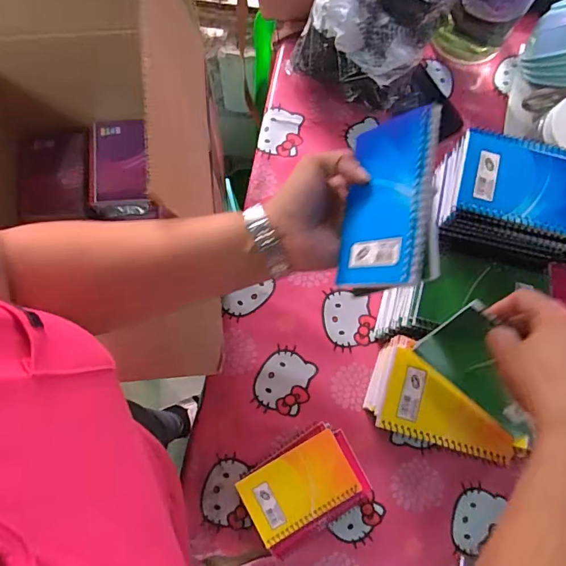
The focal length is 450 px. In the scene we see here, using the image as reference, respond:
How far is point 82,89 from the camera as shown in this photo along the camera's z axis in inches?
24.15

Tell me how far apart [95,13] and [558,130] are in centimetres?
55.9

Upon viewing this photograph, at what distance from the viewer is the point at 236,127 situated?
1.197 m

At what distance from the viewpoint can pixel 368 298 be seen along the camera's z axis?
619mm

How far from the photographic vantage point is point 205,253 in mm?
352

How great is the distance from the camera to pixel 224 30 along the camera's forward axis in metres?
0.945

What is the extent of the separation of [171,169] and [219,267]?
1.339 ft

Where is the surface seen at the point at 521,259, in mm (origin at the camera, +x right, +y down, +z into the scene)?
(263, -26, 497)

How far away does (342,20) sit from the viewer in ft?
1.905

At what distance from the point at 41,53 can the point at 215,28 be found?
19.34 inches

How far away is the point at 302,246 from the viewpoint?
36.4cm

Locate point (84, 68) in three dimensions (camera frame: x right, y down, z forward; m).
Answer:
(-0.256, -0.277, 0.581)

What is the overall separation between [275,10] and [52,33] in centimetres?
37.9

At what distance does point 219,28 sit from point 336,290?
0.660 meters

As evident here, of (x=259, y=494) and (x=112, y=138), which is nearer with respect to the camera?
(x=259, y=494)

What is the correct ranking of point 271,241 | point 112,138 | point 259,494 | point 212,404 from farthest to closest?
point 112,138 → point 212,404 → point 259,494 → point 271,241

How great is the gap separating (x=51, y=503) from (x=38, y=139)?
608 millimetres

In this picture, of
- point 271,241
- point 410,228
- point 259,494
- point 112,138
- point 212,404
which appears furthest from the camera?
point 112,138

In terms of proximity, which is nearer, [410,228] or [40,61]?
[410,228]

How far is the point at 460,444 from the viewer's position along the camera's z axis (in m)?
0.438

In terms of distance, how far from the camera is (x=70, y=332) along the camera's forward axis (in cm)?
28.5

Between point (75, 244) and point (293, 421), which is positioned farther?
point (293, 421)

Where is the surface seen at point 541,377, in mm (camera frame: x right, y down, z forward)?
(172, 62, 299)
